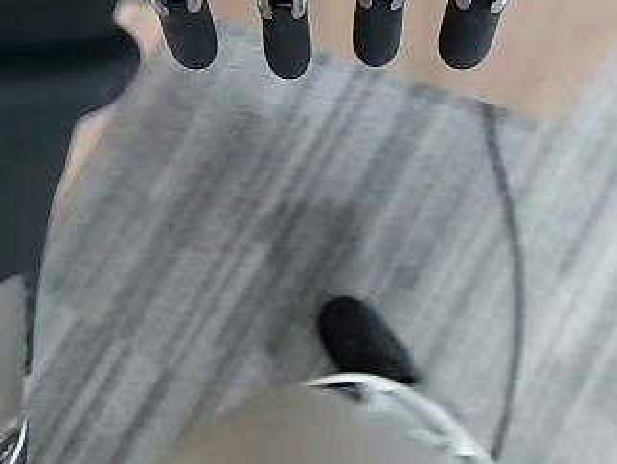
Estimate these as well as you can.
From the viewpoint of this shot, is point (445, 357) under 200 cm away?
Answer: yes
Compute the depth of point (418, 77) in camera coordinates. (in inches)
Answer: 24.0 in
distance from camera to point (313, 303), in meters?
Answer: 0.628 m
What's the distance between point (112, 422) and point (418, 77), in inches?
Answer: 18.6 in
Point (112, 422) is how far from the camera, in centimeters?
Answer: 62.7 cm
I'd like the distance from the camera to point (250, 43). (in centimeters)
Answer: 66.0 cm
